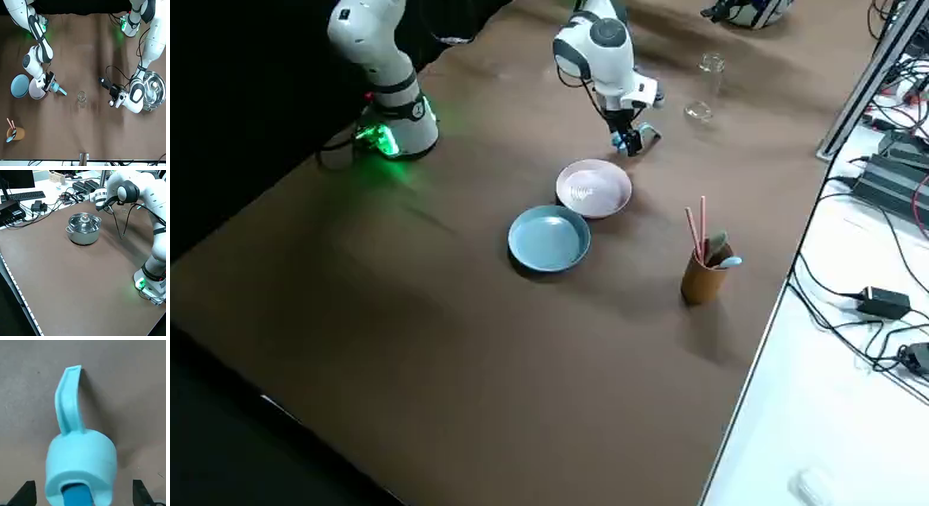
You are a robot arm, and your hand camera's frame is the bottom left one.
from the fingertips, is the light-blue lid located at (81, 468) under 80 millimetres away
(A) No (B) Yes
B
